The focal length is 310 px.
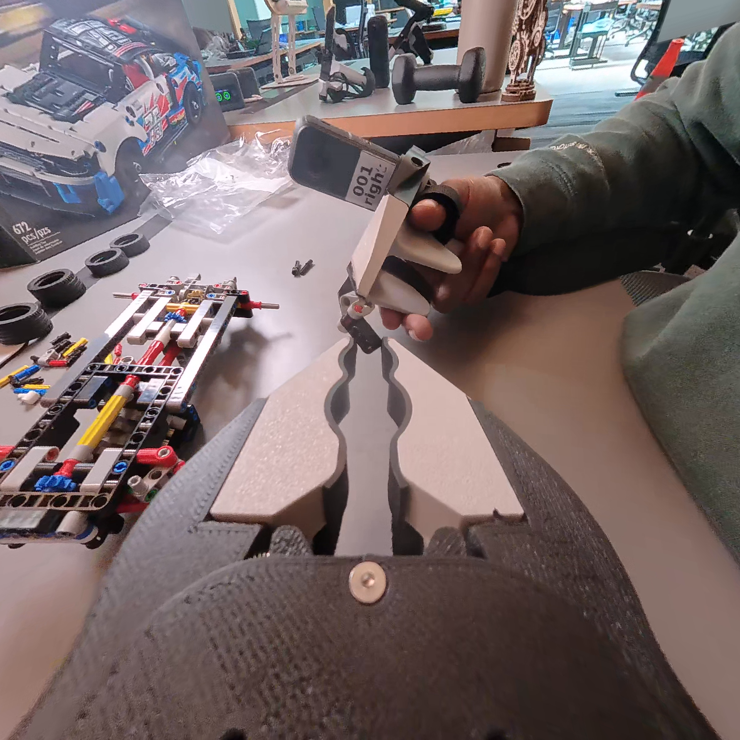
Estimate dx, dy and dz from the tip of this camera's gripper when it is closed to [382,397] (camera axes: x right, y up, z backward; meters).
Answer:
(0.009, -0.034, -0.069)

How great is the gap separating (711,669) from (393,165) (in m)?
0.33

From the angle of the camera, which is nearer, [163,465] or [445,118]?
[163,465]

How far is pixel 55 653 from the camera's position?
0.467 feet

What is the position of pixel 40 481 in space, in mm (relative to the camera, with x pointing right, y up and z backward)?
(-144, -49, -136)

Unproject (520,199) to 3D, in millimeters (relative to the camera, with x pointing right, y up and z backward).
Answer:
(112, 127, -231)

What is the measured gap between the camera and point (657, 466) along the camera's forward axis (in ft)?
0.57

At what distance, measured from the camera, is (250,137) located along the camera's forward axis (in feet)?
1.89

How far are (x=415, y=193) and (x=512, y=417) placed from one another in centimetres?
15.0

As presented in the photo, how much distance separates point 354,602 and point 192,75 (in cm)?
73.2

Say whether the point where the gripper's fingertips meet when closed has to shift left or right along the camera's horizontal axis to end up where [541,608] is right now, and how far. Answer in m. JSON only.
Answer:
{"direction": "right", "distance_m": 0.026}

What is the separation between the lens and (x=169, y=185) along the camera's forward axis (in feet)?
1.52

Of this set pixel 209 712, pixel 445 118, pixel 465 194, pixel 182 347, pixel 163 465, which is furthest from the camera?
pixel 445 118

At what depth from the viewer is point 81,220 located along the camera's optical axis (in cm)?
44.2

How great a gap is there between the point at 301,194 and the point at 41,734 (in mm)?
573

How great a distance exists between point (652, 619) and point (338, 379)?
0.17 meters

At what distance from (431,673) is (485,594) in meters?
0.01

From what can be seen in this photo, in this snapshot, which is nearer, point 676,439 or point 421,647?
point 421,647

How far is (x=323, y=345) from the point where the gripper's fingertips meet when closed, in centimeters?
11.8

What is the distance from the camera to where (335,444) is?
80mm

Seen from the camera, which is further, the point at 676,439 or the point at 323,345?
the point at 323,345

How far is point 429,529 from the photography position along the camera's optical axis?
2.76 inches

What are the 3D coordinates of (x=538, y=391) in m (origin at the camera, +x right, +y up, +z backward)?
(0.116, -0.015, -0.213)

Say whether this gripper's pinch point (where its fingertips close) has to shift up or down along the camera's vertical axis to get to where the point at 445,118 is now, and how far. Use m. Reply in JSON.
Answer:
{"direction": "up", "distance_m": 0.409}

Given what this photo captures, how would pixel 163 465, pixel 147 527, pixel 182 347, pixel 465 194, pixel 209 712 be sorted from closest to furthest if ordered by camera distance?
pixel 209 712 → pixel 147 527 → pixel 163 465 → pixel 465 194 → pixel 182 347

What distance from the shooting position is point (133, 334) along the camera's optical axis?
0.21 m

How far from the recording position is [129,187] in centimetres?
47.6
